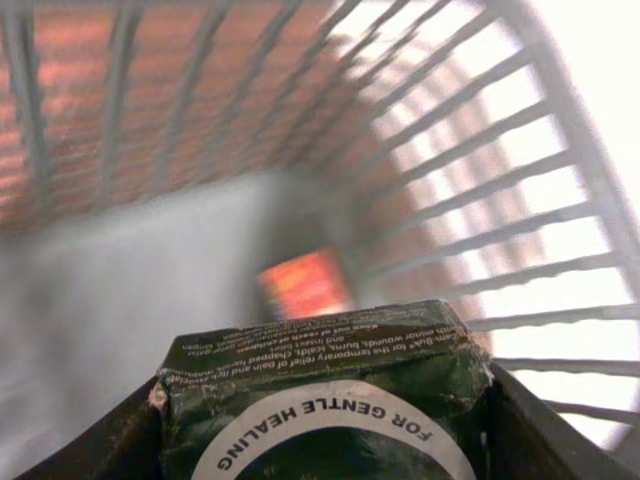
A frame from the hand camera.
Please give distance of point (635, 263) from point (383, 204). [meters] Just about 0.202 m.
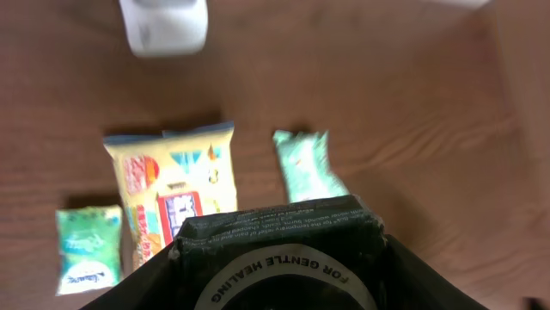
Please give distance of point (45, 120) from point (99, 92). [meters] Just about 0.058 m.
